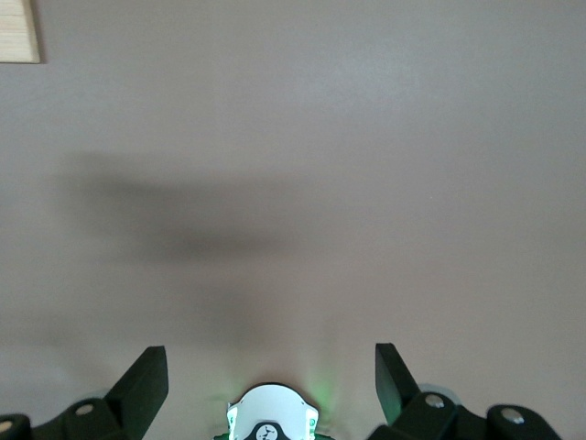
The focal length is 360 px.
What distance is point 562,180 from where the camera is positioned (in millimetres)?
586

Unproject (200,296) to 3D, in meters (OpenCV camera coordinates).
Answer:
(-0.179, 0.141, 0.664)

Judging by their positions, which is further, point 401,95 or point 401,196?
point 401,196

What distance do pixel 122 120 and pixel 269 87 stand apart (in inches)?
9.83

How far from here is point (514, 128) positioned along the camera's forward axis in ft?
1.86

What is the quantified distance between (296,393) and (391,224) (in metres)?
0.40

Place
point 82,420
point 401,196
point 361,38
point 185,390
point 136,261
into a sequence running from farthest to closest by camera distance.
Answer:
point 185,390, point 136,261, point 401,196, point 361,38, point 82,420

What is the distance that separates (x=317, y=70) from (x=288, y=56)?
49 mm

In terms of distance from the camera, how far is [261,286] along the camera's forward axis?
2.147 ft

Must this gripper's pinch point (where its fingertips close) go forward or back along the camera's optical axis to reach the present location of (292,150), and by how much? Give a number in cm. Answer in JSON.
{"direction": "forward", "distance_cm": 42.2}

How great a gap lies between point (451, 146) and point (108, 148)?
0.57m

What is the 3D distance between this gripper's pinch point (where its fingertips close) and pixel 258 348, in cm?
56.4

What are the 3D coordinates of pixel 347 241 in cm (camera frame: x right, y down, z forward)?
(9.2, 3.5, 62.6)

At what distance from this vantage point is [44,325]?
0.69 metres

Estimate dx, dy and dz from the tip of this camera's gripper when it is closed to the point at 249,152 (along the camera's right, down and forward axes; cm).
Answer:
(-6.5, -17.4, 42.5)

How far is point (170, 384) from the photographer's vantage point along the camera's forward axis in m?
0.72

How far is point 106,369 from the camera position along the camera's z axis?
716mm

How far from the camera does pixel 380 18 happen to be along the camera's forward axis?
0.53 m

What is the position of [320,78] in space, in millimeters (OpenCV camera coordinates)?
(39, -224, 554)

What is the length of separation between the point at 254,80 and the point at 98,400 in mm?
528

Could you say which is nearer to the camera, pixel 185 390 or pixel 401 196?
pixel 401 196

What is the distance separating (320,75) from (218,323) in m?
0.48

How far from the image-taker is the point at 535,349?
0.68 m

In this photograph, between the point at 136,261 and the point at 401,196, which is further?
the point at 136,261

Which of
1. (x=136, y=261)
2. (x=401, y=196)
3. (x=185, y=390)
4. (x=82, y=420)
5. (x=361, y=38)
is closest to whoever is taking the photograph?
(x=82, y=420)

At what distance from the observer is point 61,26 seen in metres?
0.54

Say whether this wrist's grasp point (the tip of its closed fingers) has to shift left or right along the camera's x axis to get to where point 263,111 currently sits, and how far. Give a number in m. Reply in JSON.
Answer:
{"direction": "left", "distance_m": 0.041}
